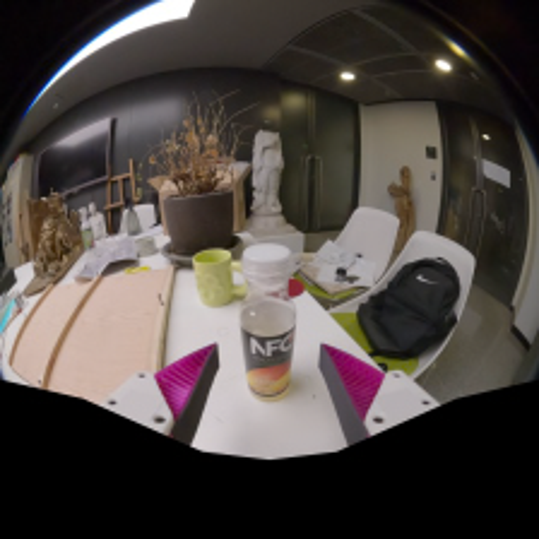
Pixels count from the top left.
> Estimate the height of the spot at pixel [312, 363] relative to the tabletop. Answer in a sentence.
Measured up from the tabletop, the spot at pixel [312, 363] is at 0.0 cm.
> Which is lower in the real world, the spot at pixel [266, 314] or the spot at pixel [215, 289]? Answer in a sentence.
Of the spot at pixel [266, 314] and the spot at pixel [215, 289], the spot at pixel [215, 289] is lower.
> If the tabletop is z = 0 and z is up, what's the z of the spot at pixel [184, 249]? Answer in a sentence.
Relative to the tabletop, the height of the spot at pixel [184, 249] is 4.7 cm.
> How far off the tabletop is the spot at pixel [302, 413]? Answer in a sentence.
Measured up from the tabletop, the spot at pixel [302, 413] is at 0.0 cm.
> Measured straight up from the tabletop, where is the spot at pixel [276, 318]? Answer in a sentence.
Measured up from the tabletop, the spot at pixel [276, 318] is at 13.4 cm.
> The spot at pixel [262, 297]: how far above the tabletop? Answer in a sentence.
The spot at pixel [262, 297] is 15.1 cm above the tabletop.
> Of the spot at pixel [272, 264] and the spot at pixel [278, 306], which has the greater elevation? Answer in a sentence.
Of the spot at pixel [272, 264] and the spot at pixel [278, 306], the spot at pixel [272, 264] is higher.
